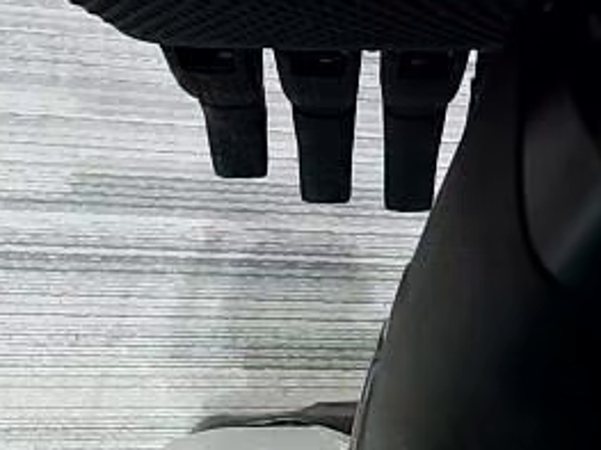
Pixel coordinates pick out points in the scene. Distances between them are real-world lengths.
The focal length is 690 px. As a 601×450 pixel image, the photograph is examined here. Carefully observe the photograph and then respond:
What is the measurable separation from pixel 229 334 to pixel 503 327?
1.540 feet

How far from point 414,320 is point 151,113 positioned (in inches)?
18.96

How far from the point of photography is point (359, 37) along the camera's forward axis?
80mm

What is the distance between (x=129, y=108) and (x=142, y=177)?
0.175 feet

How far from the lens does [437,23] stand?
0.232 ft

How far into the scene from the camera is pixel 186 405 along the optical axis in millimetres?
517

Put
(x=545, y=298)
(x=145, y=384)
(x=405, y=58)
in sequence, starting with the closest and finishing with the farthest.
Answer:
(x=545, y=298)
(x=405, y=58)
(x=145, y=384)

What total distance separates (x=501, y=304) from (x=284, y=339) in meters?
0.469

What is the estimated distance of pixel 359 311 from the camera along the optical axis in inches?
20.95

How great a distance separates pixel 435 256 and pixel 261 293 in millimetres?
458

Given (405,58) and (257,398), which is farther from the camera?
(257,398)

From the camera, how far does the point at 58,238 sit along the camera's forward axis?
1.704 feet

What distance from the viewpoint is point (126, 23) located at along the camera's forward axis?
0.086 meters

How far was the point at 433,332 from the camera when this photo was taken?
7.4 cm

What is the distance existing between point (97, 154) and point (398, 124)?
0.409 m

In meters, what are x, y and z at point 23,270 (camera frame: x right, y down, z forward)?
(-0.190, 0.030, 0.517)

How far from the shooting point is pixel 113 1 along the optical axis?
0.261ft

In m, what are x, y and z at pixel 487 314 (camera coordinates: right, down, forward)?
(0.018, 0.008, 0.064)

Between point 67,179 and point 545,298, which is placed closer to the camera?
point 545,298

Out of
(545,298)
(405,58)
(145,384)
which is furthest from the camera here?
(145,384)

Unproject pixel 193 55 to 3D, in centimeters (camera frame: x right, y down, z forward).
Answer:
(-2.0, -3.2, 13.2)

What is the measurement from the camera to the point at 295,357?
1.719 ft

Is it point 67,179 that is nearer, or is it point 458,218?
point 458,218
